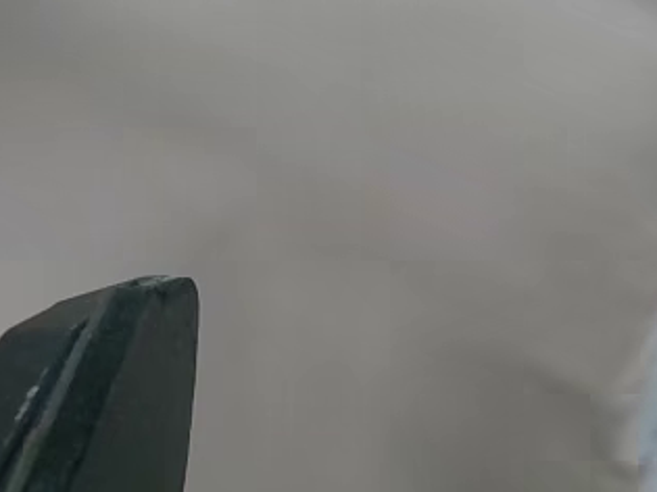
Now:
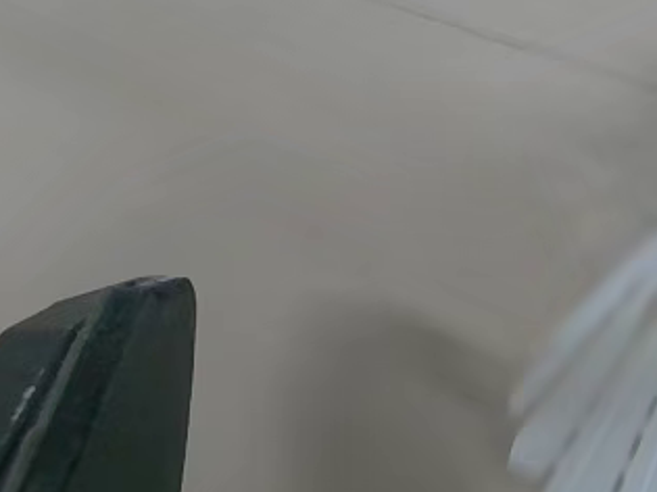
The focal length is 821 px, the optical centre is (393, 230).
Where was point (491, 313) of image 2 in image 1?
[644, 21]
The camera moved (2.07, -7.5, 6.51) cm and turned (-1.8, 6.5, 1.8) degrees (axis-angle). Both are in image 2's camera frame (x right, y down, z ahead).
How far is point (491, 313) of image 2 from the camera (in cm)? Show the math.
Match in image 1: (644, 21)
Lens distortion: small
With the camera's turn undone = (644, 21) rotated by (1.8, -6.5, -1.8) degrees = (540, -7)
Parallax in y = -7 - 313 = -320 px
Pixels from centre = -7 - 230 = -237 px
Depth = (focal length * move down - pixels from centre * move ahead) / parallax = (821 * (-7.5) - (-237) * 6.51) / (-320) = (-6157.5 - (-1542.87)) / (-320) = -4614.63 / (-320) = 14.4 cm
